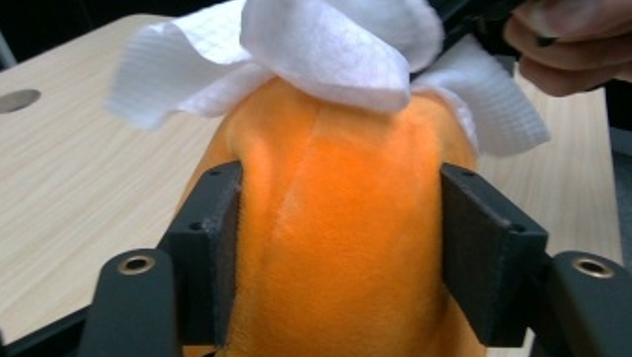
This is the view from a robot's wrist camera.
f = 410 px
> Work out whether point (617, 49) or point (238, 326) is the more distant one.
point (617, 49)
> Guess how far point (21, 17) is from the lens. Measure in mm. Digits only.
1582
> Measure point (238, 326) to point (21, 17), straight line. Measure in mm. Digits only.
2042
